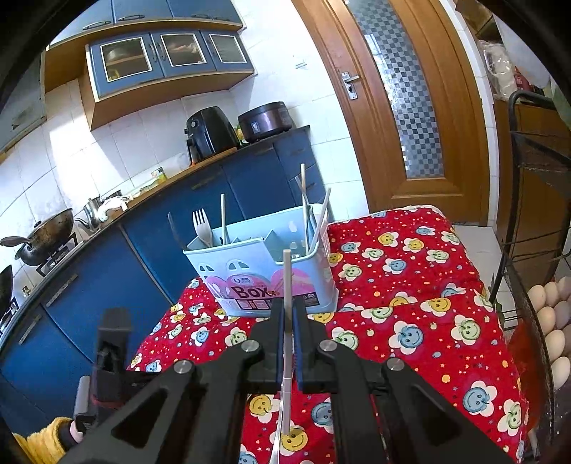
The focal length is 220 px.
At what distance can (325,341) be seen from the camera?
0.251ft

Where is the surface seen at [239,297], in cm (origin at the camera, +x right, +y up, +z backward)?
(-6.6, -7.0, -30.2)

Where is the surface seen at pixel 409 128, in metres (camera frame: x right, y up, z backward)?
(0.696, 0.676, -0.960)

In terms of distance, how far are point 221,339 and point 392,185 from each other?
1308 millimetres

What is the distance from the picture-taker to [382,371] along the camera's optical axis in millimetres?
61

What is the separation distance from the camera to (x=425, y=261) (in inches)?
11.36

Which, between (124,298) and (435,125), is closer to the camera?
(124,298)

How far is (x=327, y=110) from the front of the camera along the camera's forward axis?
1163 mm

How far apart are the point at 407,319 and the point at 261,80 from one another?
5.382 ft

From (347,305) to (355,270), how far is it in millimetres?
73

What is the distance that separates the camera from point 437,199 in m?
1.100

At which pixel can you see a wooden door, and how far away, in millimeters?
(410, 107), 880 millimeters

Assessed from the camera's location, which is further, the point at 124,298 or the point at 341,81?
the point at 341,81

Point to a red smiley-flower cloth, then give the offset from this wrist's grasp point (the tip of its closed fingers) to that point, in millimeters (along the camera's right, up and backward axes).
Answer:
(412, 307), offset (147, -34, -92)

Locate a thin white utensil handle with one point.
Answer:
(286, 278)

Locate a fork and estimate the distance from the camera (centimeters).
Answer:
[201,225], 32.6 centimeters

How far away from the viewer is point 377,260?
13.52 inches

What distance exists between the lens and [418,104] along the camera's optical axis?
84.2 centimetres

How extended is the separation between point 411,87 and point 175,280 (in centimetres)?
145.8

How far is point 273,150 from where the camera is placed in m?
1.069

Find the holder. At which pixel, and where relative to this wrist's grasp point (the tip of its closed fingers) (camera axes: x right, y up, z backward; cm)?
[261,282], offset (-3.2, -0.6, -13.7)

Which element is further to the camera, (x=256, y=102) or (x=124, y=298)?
(x=256, y=102)
